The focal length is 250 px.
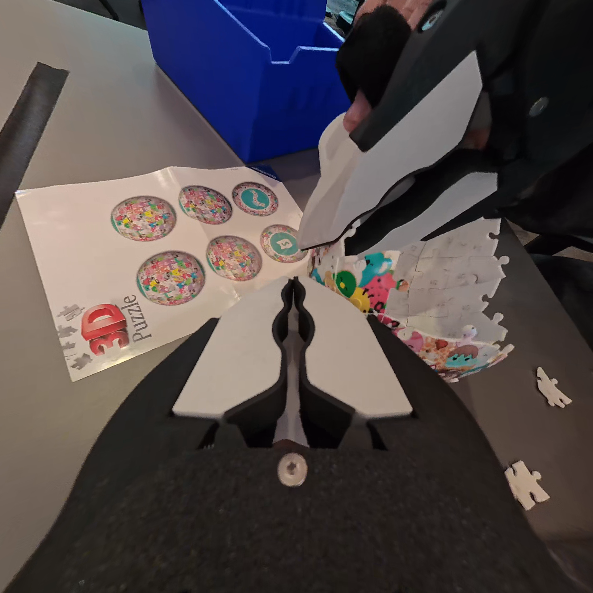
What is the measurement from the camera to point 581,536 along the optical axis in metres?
0.193

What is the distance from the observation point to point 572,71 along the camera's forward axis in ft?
0.268

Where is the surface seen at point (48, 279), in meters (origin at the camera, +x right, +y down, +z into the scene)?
(-0.157, -0.011, 0.158)

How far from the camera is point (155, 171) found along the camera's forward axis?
0.726ft

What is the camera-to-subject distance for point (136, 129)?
23.8cm

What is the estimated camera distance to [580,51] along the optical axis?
0.078 m

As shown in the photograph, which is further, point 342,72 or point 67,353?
point 67,353

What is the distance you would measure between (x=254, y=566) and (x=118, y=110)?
34.5 cm

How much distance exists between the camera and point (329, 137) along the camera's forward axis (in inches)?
4.97

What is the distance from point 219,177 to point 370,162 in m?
0.193

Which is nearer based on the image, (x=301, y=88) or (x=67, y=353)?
(x=67, y=353)

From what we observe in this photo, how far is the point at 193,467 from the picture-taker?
0.049m

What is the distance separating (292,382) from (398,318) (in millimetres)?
106

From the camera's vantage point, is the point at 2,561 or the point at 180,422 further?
the point at 2,561

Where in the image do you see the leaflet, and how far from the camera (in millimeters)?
(96,244), 178 millimeters

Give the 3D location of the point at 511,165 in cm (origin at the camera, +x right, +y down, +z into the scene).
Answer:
(9.5, -5.8, 11.0)

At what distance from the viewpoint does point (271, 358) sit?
7.8cm

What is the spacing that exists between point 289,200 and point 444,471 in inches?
9.98
